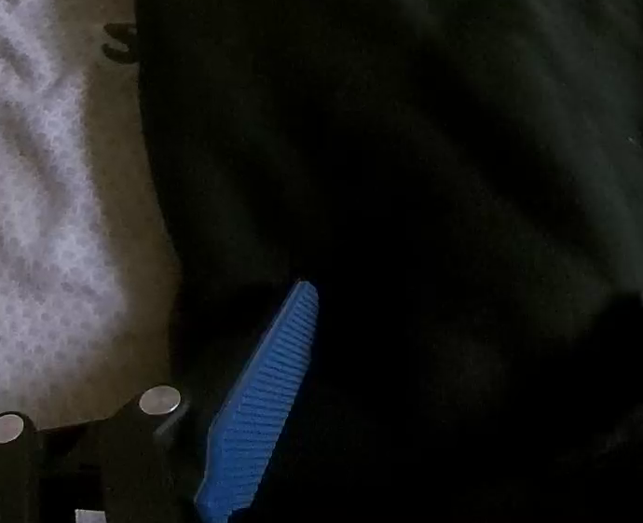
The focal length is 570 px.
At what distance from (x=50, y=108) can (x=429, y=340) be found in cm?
12.5

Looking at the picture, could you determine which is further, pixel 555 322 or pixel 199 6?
pixel 199 6

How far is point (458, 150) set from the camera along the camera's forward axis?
0.121 m

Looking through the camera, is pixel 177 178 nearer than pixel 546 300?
No

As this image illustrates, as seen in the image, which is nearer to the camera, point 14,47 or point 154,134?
point 154,134

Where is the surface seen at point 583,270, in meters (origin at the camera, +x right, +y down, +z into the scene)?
(0.053, 0.003, 0.109)

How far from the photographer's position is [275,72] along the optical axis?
0.135 metres

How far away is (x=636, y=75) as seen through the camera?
134 millimetres

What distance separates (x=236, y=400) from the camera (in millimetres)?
86

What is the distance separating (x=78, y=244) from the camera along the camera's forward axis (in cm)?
14.2

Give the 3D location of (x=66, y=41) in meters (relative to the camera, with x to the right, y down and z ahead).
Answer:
(-0.085, -0.063, 0.161)

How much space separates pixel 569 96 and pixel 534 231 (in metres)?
0.040

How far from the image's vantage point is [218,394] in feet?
0.284

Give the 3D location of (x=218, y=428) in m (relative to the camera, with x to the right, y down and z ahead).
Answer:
(-0.016, 0.024, 0.081)

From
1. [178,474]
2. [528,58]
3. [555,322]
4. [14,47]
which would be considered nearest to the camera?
[178,474]

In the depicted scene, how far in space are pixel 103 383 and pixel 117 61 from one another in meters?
0.092

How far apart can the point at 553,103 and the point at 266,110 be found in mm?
68

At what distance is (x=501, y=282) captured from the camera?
4.34 inches

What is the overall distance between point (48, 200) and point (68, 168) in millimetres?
11

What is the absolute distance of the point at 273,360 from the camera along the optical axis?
0.100m

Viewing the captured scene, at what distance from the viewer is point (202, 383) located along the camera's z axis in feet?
0.295

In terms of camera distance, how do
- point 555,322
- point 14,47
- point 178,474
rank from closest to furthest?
point 178,474
point 555,322
point 14,47
